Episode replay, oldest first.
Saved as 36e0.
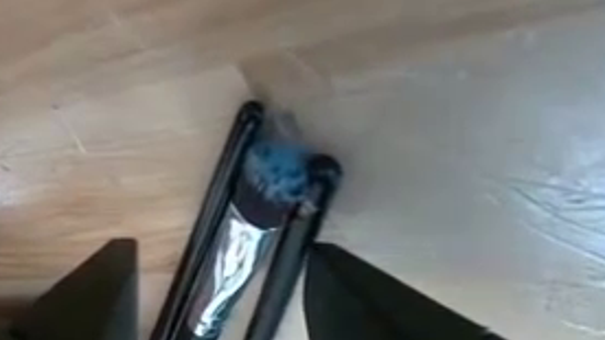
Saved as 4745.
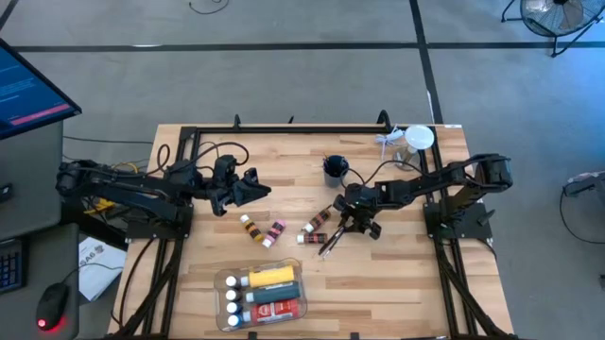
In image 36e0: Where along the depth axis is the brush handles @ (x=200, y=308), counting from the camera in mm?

About 130 mm.

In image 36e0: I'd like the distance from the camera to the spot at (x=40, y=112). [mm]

It's roughly 108 mm from the lens.

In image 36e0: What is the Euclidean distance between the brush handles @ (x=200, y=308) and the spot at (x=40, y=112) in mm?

Close to 47 mm.

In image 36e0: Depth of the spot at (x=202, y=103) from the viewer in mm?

Roughly 98 mm.

